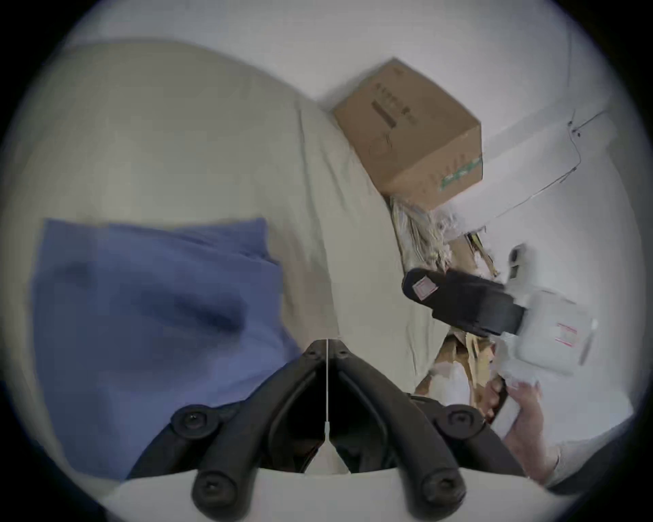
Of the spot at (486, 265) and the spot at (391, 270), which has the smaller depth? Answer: spot at (391, 270)
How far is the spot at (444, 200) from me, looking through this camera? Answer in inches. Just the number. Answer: 36.8
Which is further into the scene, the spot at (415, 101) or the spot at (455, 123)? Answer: spot at (415, 101)
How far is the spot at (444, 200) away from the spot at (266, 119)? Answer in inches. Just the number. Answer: 39.2
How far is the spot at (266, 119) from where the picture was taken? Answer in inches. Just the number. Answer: 13.4
